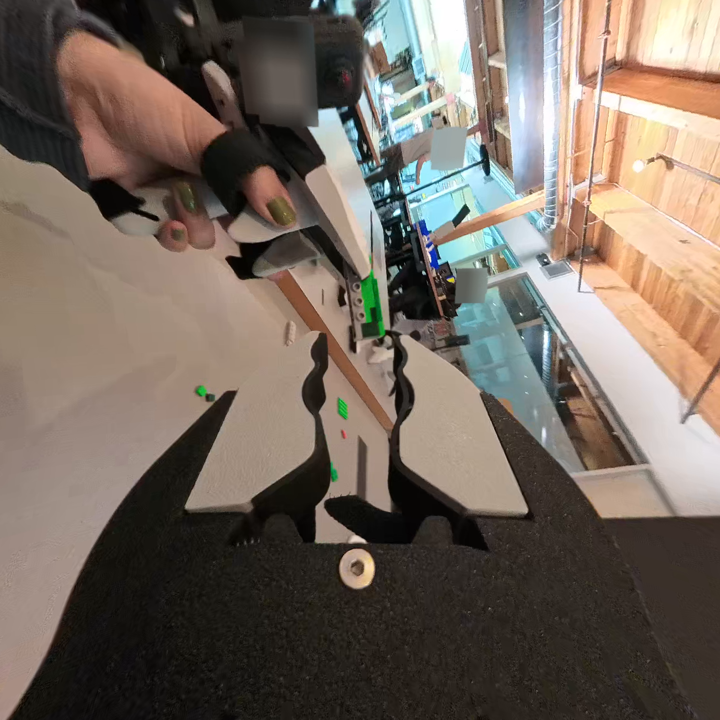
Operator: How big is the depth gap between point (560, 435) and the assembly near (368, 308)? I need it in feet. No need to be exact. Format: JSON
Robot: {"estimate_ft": 12}
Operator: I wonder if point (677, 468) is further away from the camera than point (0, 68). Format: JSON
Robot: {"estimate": true}
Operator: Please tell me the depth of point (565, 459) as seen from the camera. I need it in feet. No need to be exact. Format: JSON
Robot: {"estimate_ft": 12}
